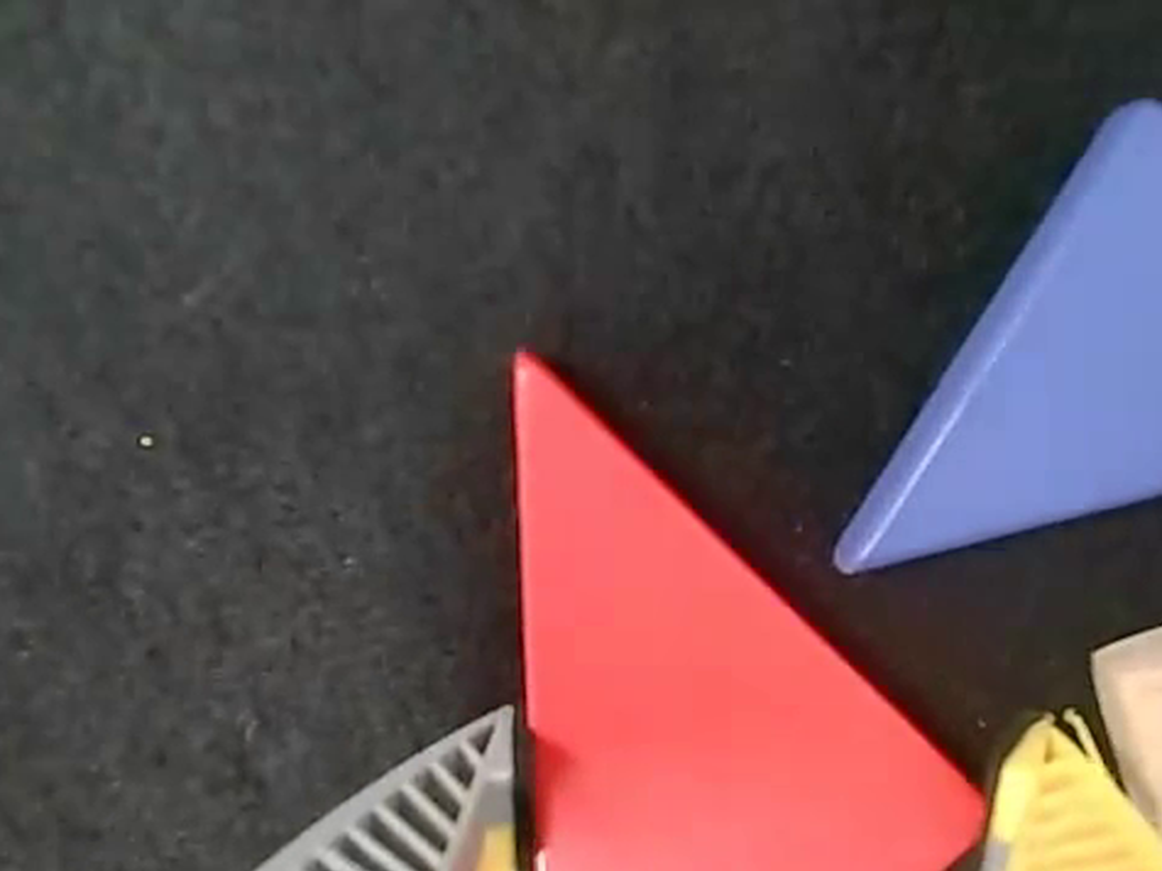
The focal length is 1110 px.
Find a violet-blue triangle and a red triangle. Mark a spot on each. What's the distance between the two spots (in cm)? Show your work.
Violet-blue triangle: pixel (1153, 343), depth ~ 9.7 cm
Red triangle: pixel (676, 857), depth ~ 11.2 cm
Difference in the image plane ~ 6.3 cm
Depth difference = 11.2 - 9.7 = 1.5 cm
Distance = sqrt(difference in the image plane**2 + depth difference**2) = sqrt(6.3**2 + 1.5**2) = 6.5 cm
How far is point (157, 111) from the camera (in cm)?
9.5
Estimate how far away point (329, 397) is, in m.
0.101
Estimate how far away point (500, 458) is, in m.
0.103
